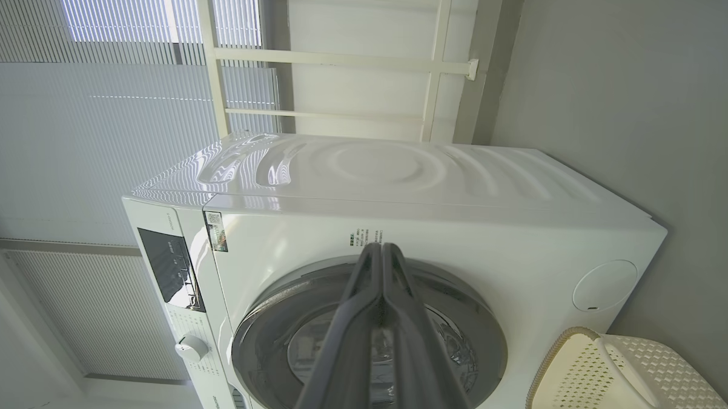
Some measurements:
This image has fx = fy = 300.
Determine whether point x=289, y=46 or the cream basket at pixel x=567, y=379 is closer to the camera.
The cream basket at pixel x=567, y=379 is the nearer one.

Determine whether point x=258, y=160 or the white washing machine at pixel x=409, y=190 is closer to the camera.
The white washing machine at pixel x=409, y=190 is the nearer one.

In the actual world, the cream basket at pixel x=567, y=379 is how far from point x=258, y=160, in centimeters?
Around 64.1 centimeters, point to point.

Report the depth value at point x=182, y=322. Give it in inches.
Maybe 19.6 inches.

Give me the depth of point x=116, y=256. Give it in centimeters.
About 152.2 centimeters.

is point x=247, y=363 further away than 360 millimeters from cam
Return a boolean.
true

